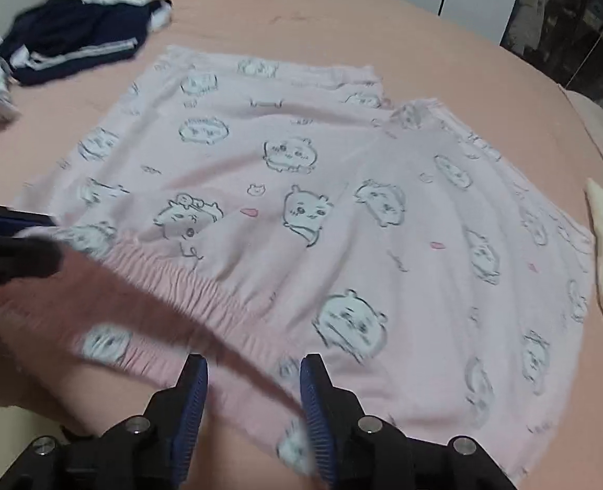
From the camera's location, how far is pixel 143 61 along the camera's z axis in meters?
0.31

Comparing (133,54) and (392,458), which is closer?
(392,458)

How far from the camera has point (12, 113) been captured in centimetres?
22.8

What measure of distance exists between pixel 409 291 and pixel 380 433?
122 millimetres

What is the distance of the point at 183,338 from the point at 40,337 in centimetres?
7.6

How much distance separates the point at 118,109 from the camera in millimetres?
245

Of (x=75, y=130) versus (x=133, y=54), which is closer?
(x=75, y=130)

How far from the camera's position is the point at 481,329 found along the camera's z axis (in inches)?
7.12

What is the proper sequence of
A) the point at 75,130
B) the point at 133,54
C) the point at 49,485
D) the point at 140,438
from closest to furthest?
1. the point at 49,485
2. the point at 140,438
3. the point at 75,130
4. the point at 133,54

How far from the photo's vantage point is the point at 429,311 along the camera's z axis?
0.18m

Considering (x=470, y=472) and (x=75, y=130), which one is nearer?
(x=470, y=472)

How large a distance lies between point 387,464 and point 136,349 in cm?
10.6

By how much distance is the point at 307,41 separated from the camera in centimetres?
41.4

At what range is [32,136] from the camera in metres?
0.21

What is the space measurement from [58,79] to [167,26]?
0.20m

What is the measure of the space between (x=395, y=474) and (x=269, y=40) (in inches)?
19.01

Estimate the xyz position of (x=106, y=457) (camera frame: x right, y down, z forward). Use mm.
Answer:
(-43, 48, 52)

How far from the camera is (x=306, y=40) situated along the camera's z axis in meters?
0.41

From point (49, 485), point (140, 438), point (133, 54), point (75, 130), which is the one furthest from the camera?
point (133, 54)

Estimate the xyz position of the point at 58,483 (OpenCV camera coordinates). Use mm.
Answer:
(-54, 54, 42)

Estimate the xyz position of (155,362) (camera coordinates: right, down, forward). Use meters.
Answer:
(-0.059, 0.048, 0.116)

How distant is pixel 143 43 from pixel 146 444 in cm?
46.9

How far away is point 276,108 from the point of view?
0.884ft
